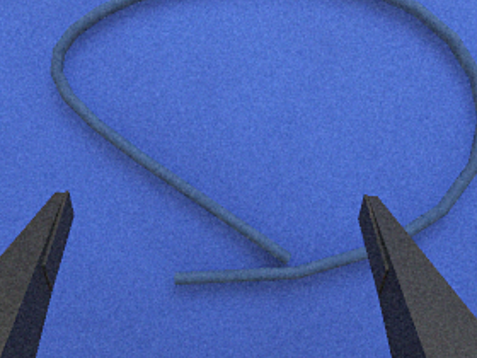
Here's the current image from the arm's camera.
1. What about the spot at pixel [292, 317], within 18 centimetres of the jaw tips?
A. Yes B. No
A. Yes
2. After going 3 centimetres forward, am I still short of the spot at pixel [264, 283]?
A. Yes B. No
B. No
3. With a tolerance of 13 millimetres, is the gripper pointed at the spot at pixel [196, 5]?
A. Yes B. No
B. No
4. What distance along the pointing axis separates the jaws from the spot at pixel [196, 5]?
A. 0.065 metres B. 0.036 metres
A. 0.065 metres
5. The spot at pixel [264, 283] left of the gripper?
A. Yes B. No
B. No
